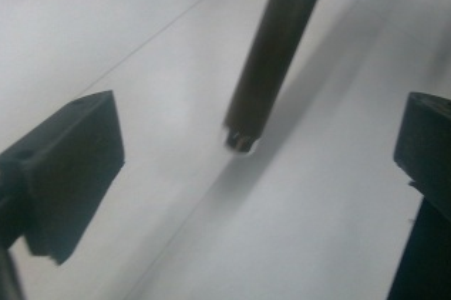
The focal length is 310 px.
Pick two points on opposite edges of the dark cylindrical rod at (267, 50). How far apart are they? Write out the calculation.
Real size ≈ 1.7 cm
Opposite edges: (253, 45), (291, 61)
Size in pixels = √((291 - 253)² + (61 - 45)²) = 41 px
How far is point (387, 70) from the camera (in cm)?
23.9
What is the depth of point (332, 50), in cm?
23.5
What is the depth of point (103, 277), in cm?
14.0
